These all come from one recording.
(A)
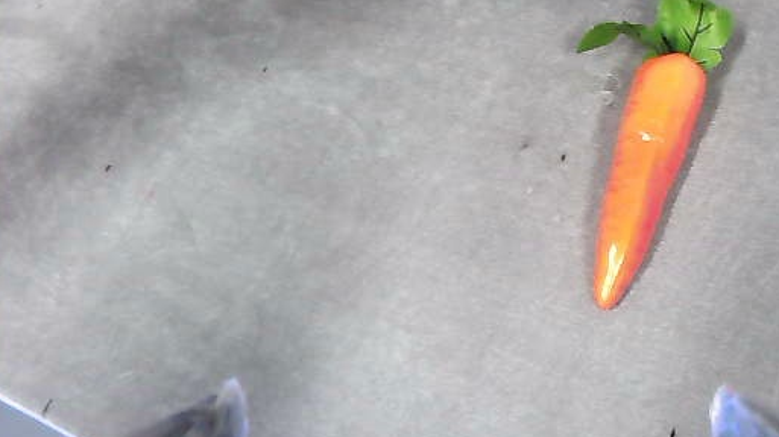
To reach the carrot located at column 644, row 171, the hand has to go right.
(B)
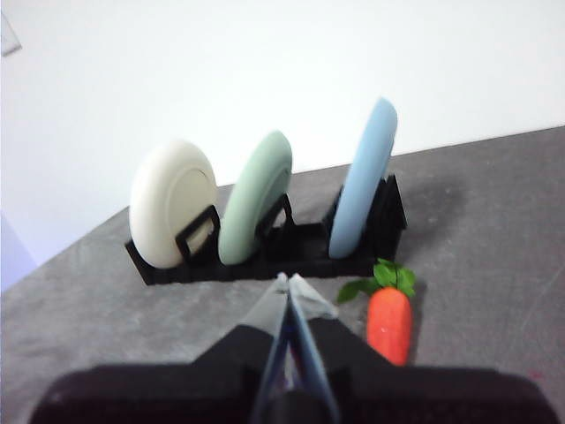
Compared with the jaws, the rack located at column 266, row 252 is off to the left.
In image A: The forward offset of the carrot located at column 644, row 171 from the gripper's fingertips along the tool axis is 23.1 cm.
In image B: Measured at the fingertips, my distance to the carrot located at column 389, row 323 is 25.1 cm.
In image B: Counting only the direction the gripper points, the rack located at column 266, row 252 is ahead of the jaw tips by 37.1 cm.
